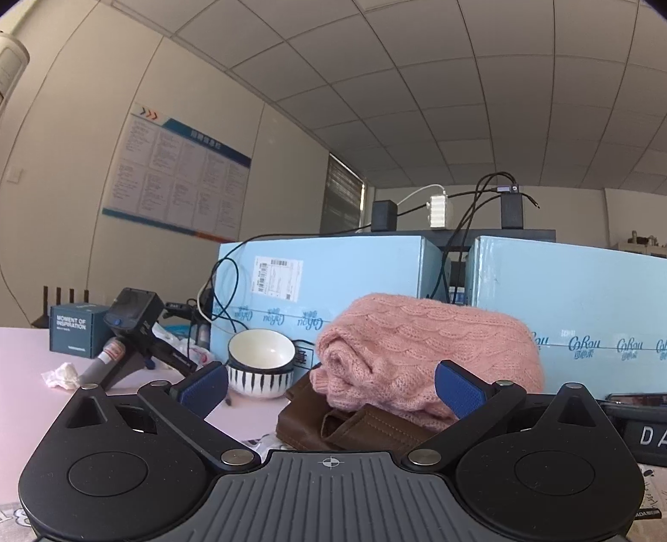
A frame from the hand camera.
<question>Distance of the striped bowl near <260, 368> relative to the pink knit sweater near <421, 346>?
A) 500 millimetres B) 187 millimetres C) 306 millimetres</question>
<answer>C)</answer>
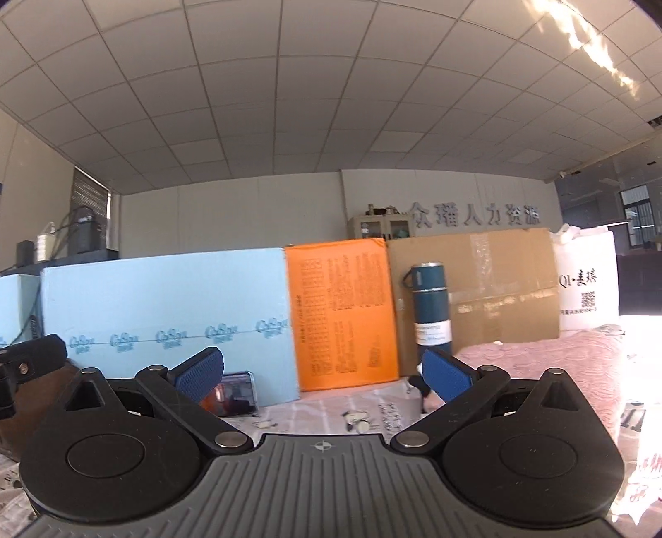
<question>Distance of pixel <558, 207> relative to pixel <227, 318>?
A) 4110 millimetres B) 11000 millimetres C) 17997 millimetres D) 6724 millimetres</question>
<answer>D)</answer>
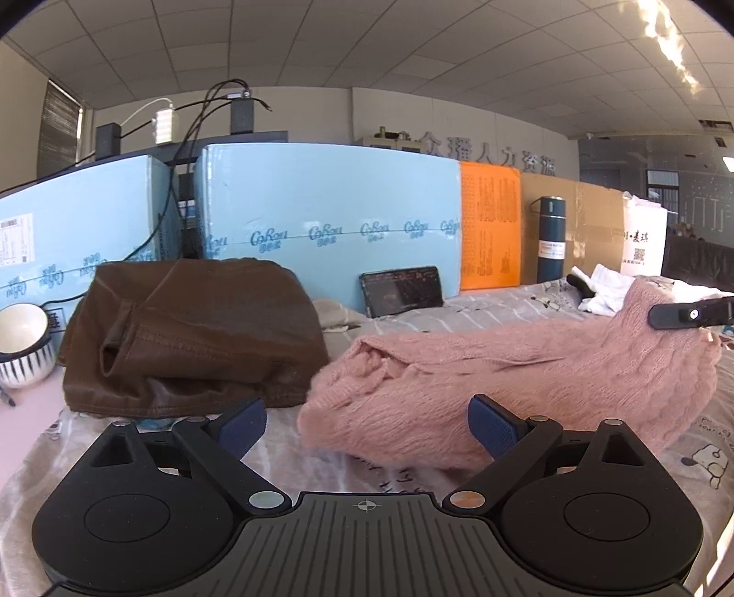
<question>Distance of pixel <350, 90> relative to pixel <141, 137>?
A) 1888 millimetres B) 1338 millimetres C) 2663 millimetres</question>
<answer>C)</answer>
